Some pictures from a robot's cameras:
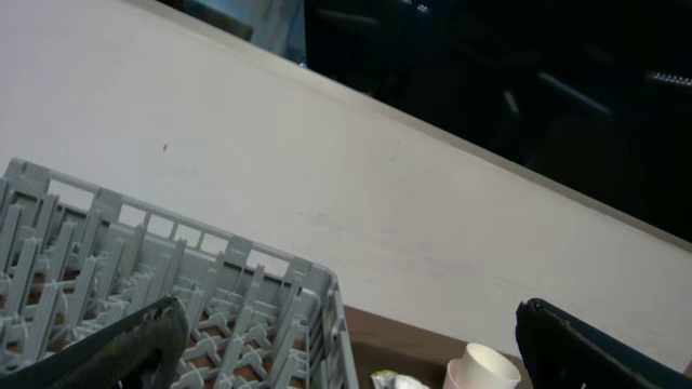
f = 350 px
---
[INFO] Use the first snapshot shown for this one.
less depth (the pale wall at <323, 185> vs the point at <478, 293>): the pale wall at <323, 185>
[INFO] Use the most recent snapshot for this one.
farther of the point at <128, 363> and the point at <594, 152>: the point at <594, 152>
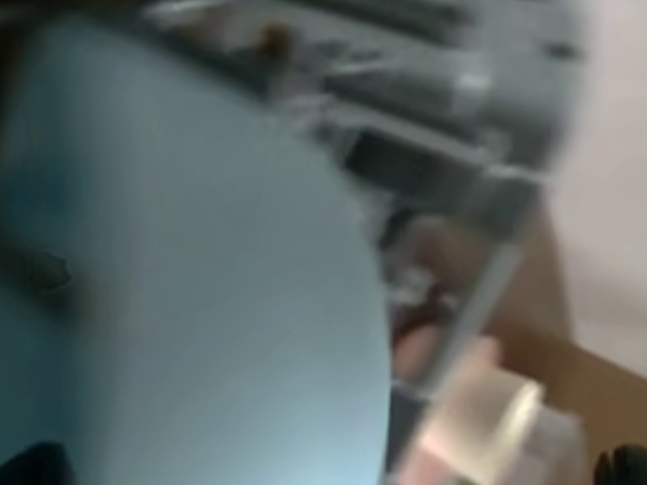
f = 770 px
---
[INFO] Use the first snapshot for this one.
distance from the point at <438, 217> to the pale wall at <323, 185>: 22.8 cm
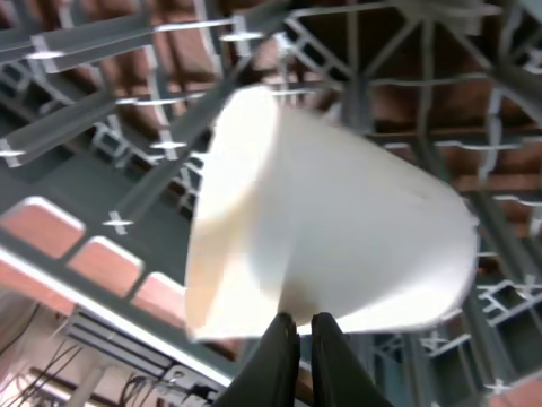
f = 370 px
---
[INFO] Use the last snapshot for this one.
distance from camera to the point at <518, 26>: 17.4 cm
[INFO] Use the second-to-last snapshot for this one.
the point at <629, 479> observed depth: 9.1 cm
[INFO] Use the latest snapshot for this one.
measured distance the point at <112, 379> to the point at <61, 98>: 156.9 cm
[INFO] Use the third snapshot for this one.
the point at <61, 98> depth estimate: 23.3 cm
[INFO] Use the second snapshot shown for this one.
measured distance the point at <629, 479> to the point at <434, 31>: 24.2 cm
